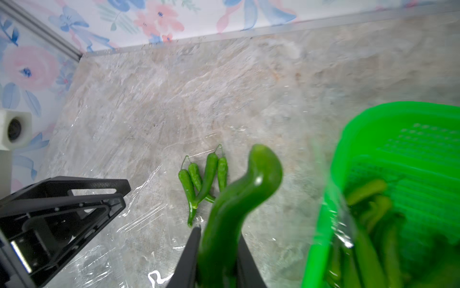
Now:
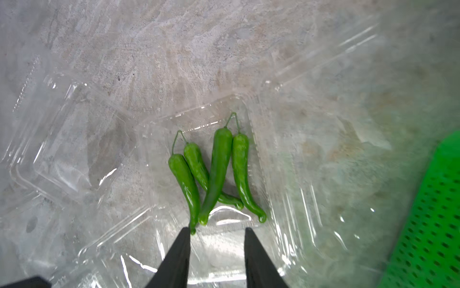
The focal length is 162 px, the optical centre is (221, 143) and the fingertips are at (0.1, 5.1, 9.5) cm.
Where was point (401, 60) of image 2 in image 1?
[316, 113]
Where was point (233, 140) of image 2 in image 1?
[218, 160]
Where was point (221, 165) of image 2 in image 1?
[210, 175]
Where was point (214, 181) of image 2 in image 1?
[204, 185]
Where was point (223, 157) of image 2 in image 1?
[211, 170]
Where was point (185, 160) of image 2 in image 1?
[188, 172]
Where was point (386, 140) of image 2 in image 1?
[313, 161]
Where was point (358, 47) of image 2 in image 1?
[292, 107]
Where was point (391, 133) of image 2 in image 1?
[315, 156]
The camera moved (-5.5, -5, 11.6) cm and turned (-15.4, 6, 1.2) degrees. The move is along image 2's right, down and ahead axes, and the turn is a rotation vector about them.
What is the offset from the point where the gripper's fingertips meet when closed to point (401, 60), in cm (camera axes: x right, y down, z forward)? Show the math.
In image 1: (316, 113)
Lens distortion: small
Without the rotation = (316, 113) rotated by (15.4, -6, -1.2) degrees = (301, 66)
Shift in x = 301 - 401 = -100 px
Pixels from centre = 301 - 221 = 80 px
Depth = (focal length * move right - pixels from centre * move ahead) / shift = (162 * (-5.5) - 80 * 11.6) / (-100) = (-891 - 928) / (-100) = -1819 / (-100) = 18.2 cm
Right of the camera ~ 20.4 cm
Down from the camera ~ -8.8 cm
From the fingertips = (right, down, depth) - fingertips = (20.4, -8.8, 18.2) - (0.1, 5.1, 9.5) = (20.3, -13.9, 8.7) cm
Between the fingers? no
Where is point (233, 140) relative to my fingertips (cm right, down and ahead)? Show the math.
In image 1: (218, 160)
Lens distortion: small
Without the rotation = (218, 160) rotated by (15.4, -6, -1.2) degrees = (201, 116)
Shift in x = 201 - 233 = -32 px
Pixels from centre = 201 - 221 = -20 px
Depth = (focal length * move right - pixels from centre * move ahead) / shift = (162 * (-5.5) - (-20) * 11.6) / (-32) = (-891 - (-232)) / (-32) = -659 / (-32) = 20.6 cm
Right of the camera = (x - centre x) * depth / focal length = (233 - 221) * 20.6 / 162 = 1.5 cm
Down from the camera = (y - centre y) * depth / focal length = (140 - 143) * 20.6 / 162 = -0.4 cm
From the fingertips = (right, down, depth) - fingertips = (1.5, -0.4, 20.6) - (0.1, 5.1, 9.5) = (1.4, -5.5, 11.1) cm
Between the fingers? no
